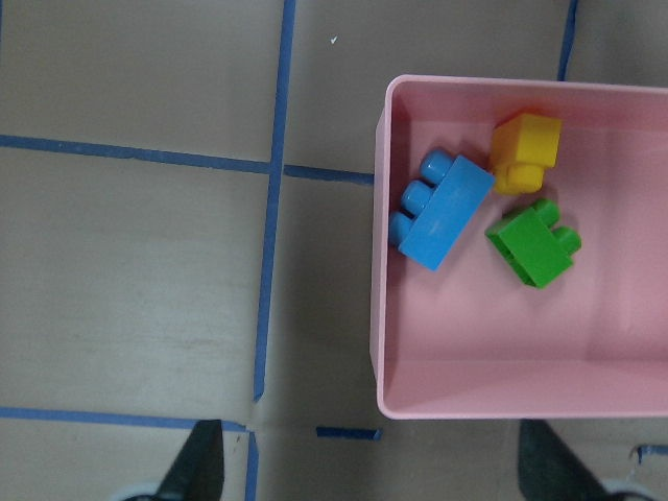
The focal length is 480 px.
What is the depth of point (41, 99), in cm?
40.3
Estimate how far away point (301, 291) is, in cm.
43.4
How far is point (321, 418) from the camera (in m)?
0.447
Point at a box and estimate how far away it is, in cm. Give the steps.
Position in the image: (382, 260)
Edges: (518, 81), (518, 419)
Span in the image = 419 - 81 = 338 px
Actual span: about 23.7 cm
Depth = focal length * actual span / span in the image = 480 * 23.7 / 338 = 33.7 cm
